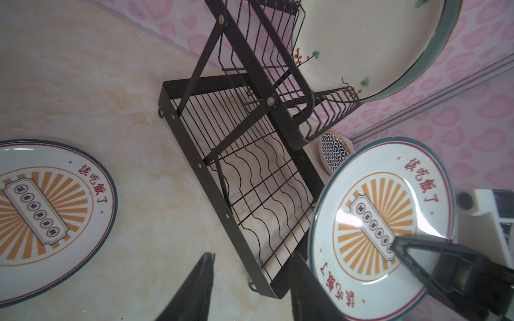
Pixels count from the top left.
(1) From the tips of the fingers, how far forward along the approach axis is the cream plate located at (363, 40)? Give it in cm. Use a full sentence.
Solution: Along the tool axis, the cream plate located at (363, 40) sits beyond the tool tip by 25.6 cm.
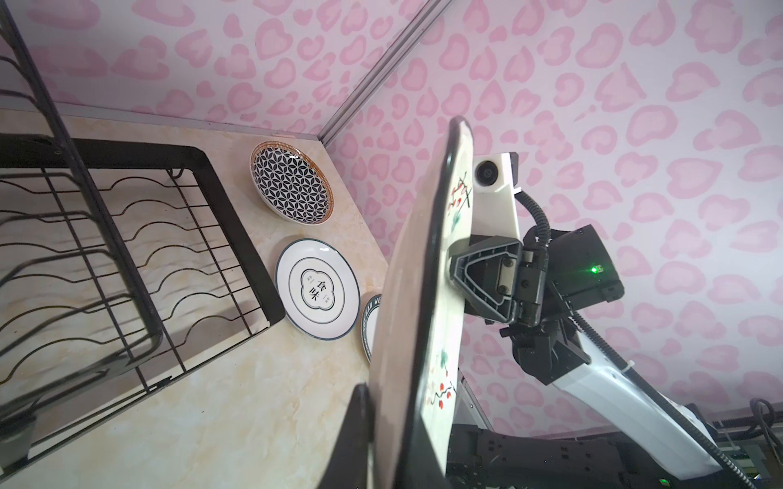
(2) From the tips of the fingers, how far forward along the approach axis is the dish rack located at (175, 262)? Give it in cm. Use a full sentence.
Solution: Along the tool axis, the dish rack located at (175, 262) sits beyond the tool tip by 27.3 cm.
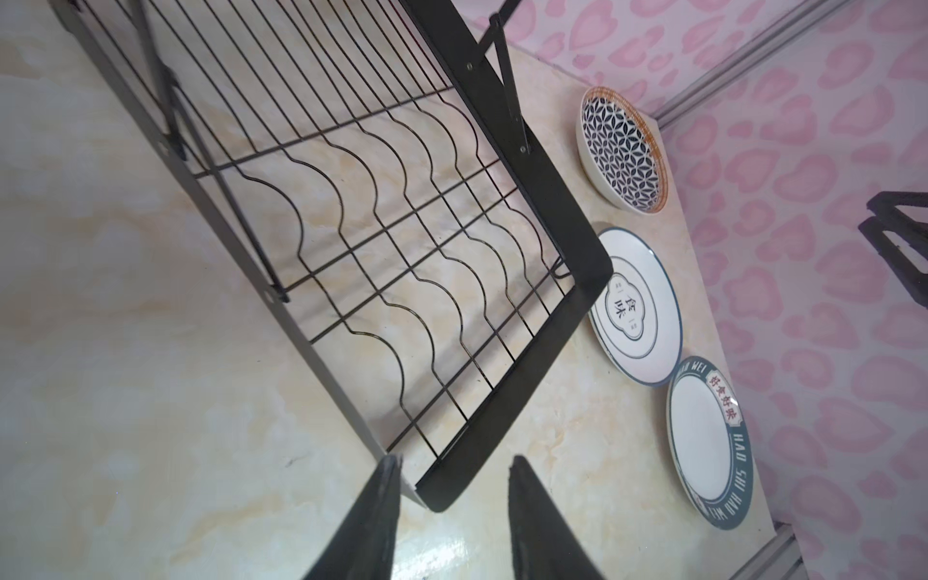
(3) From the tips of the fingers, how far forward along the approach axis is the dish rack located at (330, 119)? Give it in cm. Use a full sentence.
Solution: Along the tool axis, the dish rack located at (330, 119) sits beyond the tool tip by 24.7 cm.
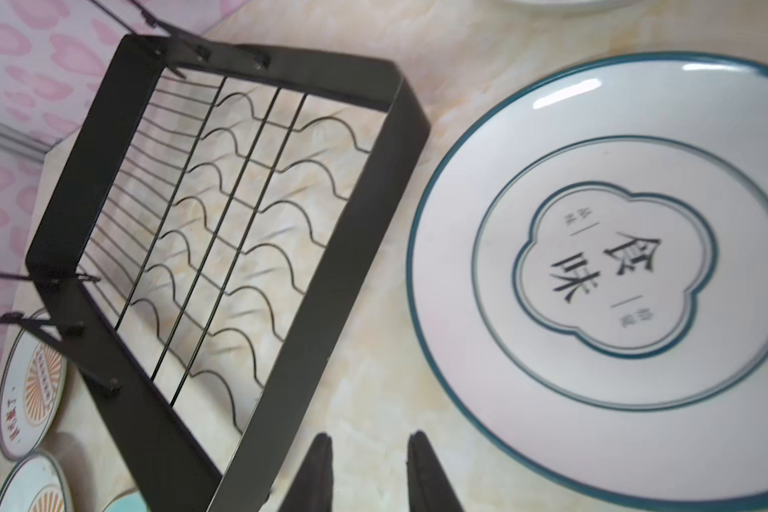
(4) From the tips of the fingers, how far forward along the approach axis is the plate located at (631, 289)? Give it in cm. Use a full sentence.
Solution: Along the tool axis, the plate located at (631, 289) sits beyond the tool tip by 8.4 cm.
